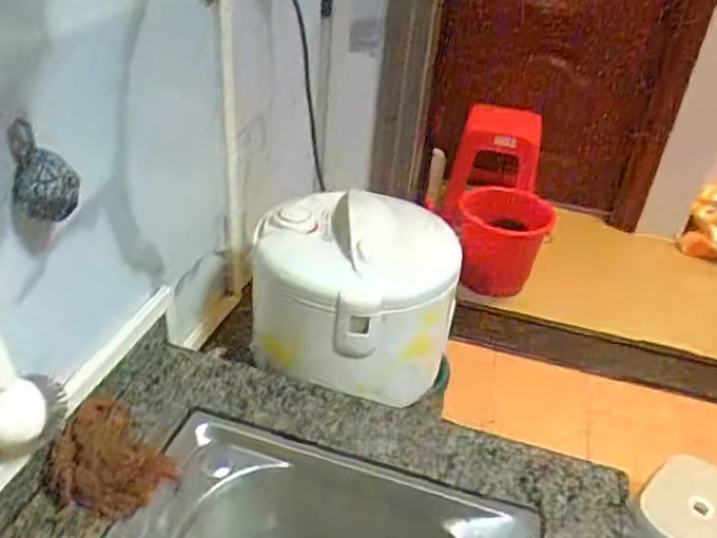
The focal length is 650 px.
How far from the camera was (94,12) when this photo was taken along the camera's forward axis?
0.743 m

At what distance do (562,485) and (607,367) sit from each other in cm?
208.8

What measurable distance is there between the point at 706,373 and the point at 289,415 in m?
2.272

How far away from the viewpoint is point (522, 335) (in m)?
2.586

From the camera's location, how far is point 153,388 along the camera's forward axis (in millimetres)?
754

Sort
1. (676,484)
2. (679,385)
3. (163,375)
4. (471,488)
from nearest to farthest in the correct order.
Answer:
(471,488) < (163,375) < (676,484) < (679,385)

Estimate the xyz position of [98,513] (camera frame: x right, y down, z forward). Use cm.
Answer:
(-25.7, 24.2, 62.8)

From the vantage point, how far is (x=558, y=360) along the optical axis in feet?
8.668

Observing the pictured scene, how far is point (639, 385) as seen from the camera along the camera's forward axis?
2653mm

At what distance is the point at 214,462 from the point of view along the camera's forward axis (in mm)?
735

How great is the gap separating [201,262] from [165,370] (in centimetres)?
28.1

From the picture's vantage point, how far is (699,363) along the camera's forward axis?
2552mm

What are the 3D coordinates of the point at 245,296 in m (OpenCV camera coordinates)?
(-0.196, 0.048, 1.105)

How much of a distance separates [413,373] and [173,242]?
45.7 centimetres

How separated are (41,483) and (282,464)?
24.9cm

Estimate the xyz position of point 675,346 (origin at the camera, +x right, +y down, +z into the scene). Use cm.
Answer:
(122.5, 30.1, 255.5)

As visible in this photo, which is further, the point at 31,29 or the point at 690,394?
the point at 690,394

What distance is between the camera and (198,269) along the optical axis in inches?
40.19

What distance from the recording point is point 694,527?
1527 mm

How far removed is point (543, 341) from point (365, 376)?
170.2cm

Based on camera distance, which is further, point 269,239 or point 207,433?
point 269,239

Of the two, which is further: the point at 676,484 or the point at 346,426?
the point at 676,484

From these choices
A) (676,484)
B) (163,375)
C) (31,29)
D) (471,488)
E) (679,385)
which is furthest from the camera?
(679,385)
